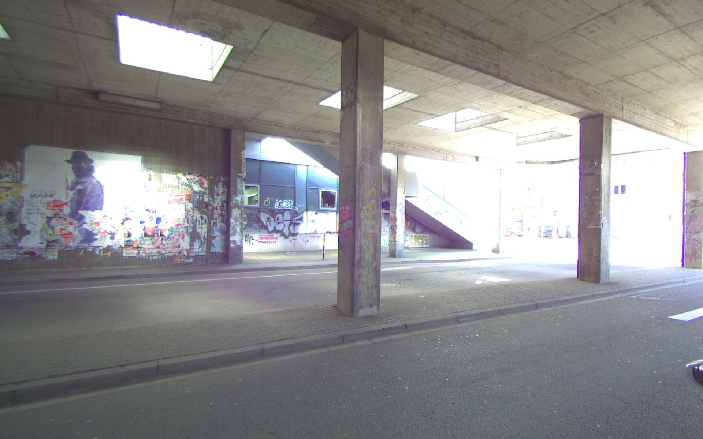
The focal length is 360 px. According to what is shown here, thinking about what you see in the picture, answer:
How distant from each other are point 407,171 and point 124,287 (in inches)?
489

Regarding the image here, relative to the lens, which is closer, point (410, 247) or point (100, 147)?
point (100, 147)

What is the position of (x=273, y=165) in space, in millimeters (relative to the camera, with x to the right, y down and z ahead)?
(-3774, -2523, 16795)

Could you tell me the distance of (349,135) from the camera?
206 inches

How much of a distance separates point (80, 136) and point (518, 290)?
39.6 feet

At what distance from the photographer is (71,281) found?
28.3 feet

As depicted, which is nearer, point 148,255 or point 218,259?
point 148,255

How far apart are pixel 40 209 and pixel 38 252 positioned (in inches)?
44.3

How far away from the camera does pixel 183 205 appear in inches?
459

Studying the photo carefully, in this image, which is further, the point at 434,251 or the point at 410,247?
the point at 410,247

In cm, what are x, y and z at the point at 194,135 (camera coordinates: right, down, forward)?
(-524, -273, 1181)

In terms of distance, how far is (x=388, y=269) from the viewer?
11.5m

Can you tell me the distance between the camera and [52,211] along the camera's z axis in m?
9.93

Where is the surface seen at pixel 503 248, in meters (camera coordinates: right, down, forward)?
(8.41, 1.46, 20.32)

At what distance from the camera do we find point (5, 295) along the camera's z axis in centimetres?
683

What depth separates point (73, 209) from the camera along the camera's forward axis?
10.2 meters

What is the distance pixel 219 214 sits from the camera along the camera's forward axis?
1233 cm

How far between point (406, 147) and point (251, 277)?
9578 millimetres

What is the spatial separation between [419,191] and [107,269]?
13949mm

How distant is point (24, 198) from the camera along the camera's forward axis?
31.7 feet

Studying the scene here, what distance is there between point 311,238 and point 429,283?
10.0 metres

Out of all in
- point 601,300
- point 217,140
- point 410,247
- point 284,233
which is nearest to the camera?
point 601,300

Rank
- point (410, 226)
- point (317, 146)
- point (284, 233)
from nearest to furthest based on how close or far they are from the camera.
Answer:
point (317, 146) < point (284, 233) < point (410, 226)
